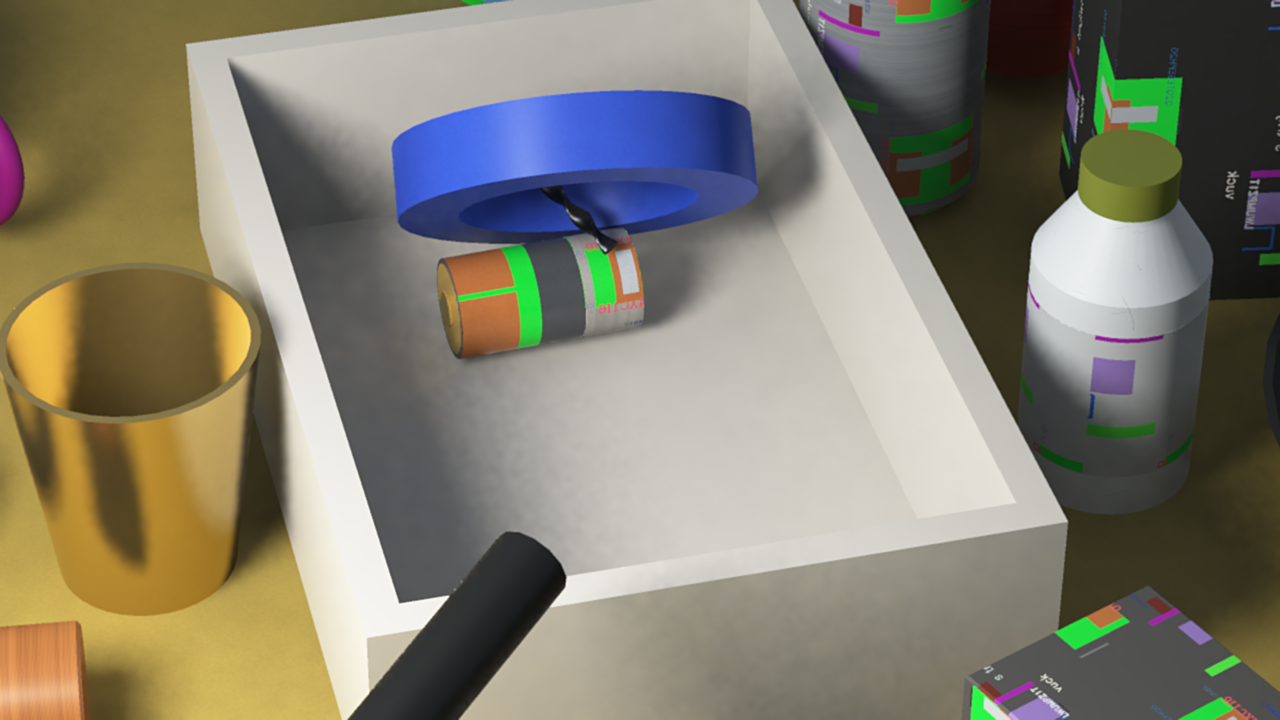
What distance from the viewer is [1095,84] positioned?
1.305m

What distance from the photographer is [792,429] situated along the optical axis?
1.268 m

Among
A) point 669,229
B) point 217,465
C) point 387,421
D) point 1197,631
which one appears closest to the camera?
point 1197,631

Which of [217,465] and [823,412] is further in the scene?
[823,412]

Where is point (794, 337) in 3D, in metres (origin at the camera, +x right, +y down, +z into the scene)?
(0.050, -0.007, 1.306)

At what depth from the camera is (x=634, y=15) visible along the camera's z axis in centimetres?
133.5

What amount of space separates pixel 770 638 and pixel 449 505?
15.5 centimetres

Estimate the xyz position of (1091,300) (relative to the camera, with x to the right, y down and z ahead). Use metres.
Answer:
(0.135, -0.018, 1.193)

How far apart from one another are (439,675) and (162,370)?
0.784ft

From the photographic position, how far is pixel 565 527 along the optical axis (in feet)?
4.034

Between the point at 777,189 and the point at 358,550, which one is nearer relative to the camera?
the point at 358,550

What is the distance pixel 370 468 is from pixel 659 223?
13.1 centimetres

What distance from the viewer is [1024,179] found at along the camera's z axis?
1.382 m

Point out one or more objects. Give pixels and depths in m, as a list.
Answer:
- bottle (1116, 330): 1.197 m

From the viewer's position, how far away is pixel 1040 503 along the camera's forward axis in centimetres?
112.7

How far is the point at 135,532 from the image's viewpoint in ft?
3.852

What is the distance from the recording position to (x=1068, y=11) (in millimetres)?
1390

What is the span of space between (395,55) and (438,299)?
0.082 metres
